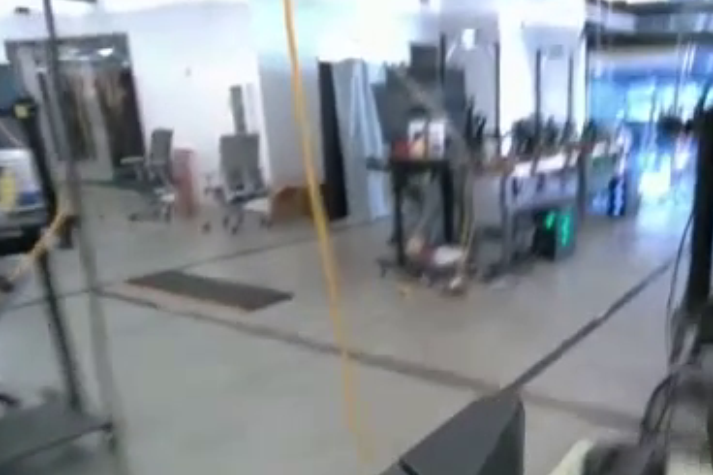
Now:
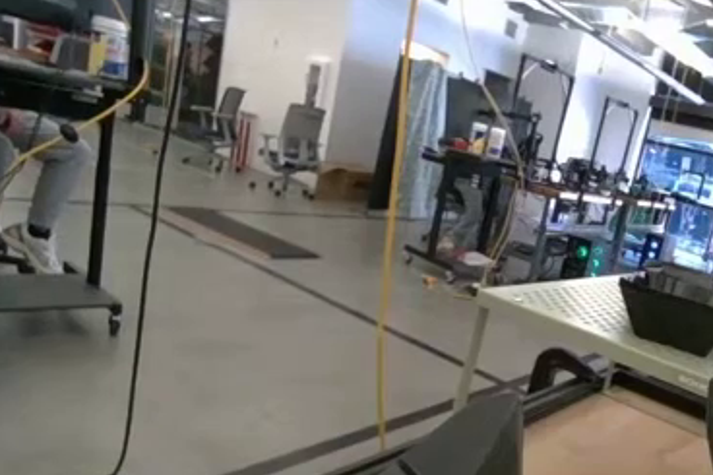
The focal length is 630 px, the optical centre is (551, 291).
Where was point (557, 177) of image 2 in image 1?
[507, 148]
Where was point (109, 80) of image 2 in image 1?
[27, 215]
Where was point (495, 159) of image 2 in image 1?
[440, 157]
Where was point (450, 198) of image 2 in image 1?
[407, 193]
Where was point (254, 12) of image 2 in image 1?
[157, 45]
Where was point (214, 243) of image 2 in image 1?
[186, 308]
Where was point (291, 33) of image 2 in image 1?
[199, 65]
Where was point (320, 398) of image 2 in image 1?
[333, 459]
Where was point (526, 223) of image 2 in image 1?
[488, 202]
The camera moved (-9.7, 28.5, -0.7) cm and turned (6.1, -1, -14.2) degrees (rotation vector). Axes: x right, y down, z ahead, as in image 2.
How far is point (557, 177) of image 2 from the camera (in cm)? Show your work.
Match in image 1: (507, 148)
Lens distortion: small
With the camera's turn undone = (507, 148) rotated by (-6.1, 1, 14.2) degrees = (546, 212)
Disparity in y = 212 − 177 = 35 px
Pixels from centre = 212 − 291 = -79 px
Depth = (focal length × move down − pixels from centre × move ahead) ÷ disparity = (630 × 28.5 − (-79) × (-0.7)) ÷ 35 = (17955 − 55.3) ÷ 35 = 17899.7 ÷ 35 = 511.4 cm
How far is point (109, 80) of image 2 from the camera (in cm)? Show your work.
Match in image 1: (27, 215)
Lens distortion: too large to triangulate
Depth ≈ 224.9 cm
